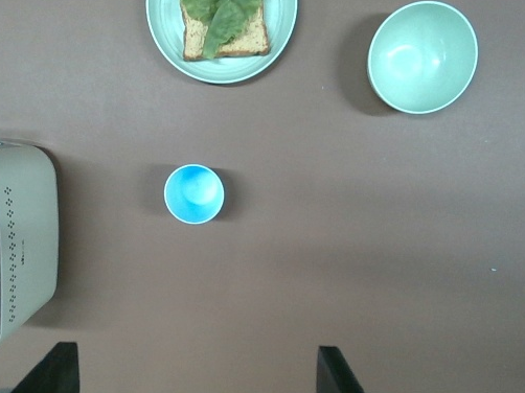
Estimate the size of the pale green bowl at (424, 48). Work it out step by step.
Real size ≈ 13.6 cm
Edge pixels: (423, 1), (423, 113)
Size in the image = 113 - 1 = 112 px
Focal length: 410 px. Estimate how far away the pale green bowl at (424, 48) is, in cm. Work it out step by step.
Depth = focal length · real size / size in the image = 410 · 13.6 / 112 = 49.8 cm
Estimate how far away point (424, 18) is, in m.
0.514
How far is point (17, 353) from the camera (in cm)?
66.4
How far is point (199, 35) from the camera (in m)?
0.536
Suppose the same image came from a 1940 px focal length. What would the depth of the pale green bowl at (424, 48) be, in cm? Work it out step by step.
Depth = focal length · real size / size in the image = 1940 · 13.6 / 112 = 235.6 cm
